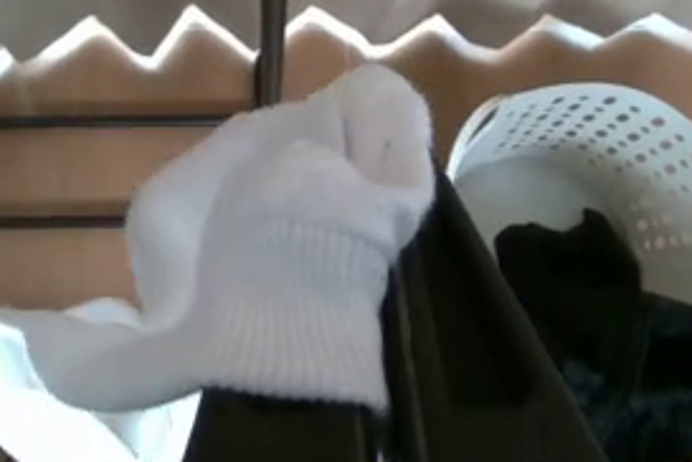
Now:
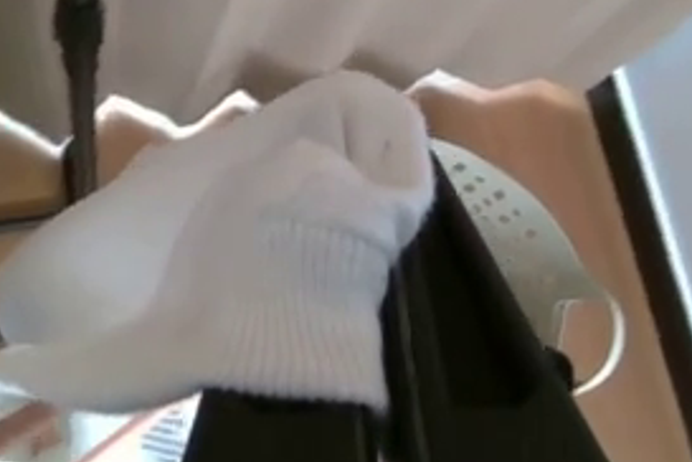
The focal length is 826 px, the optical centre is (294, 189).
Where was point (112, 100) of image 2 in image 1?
[310, 12]
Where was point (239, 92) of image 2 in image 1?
[437, 17]
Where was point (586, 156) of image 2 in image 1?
out of view
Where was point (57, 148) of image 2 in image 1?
[251, 54]
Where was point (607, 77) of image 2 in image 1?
out of view
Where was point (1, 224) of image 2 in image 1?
[189, 119]
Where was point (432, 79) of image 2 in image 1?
[647, 24]
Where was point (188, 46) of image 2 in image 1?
out of view
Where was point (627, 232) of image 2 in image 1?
out of view
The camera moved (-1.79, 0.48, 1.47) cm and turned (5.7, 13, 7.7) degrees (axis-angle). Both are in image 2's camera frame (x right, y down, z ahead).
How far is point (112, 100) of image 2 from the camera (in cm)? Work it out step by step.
Same point in image 1: (310, 12)
Lens distortion: small
Corrected for the turn = (310, 12) rotated by (-5.7, -13, -7.7) degrees = (103, 105)
Shift in x = 103 - 112 = -9 px, too small to triangulate
Depth ≈ 137.0 cm
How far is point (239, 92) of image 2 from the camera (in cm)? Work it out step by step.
Same point in image 1: (437, 17)
Lens distortion: small
Corrected for the turn = (437, 17) rotated by (-5.7, -13, -7.7) degrees = (230, 98)
Shift in x = 230 - 239 = -9 px, too small to triangulate
Depth ≈ 140.2 cm
